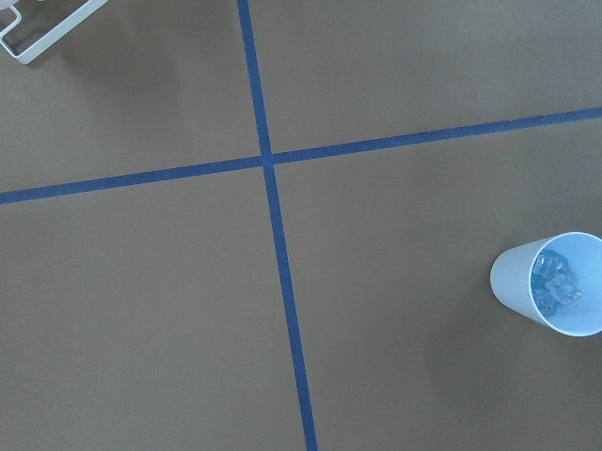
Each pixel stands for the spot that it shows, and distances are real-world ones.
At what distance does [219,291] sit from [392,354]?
0.547 feet

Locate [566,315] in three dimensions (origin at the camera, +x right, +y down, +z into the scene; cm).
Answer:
(21.8, 7.2, 35.9)

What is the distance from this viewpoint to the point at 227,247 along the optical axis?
0.40 metres

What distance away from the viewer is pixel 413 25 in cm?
41.5

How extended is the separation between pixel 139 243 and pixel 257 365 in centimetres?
15.1

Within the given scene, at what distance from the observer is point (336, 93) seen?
408 mm

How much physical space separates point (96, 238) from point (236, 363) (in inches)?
6.58

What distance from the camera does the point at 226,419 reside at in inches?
15.21

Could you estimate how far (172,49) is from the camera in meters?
0.40

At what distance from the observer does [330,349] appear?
0.40 m

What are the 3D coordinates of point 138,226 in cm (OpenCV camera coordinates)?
(-14.6, -0.1, 39.2)

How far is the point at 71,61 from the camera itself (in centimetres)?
39.6

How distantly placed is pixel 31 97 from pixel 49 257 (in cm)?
14.6

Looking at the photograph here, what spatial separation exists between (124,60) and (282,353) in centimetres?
30.3

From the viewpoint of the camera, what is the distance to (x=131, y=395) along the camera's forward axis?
0.38 metres

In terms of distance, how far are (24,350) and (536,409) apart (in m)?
0.46

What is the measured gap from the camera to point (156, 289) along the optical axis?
38.9 cm

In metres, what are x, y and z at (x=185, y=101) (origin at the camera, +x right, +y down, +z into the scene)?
(-0.106, -0.116, 0.400)
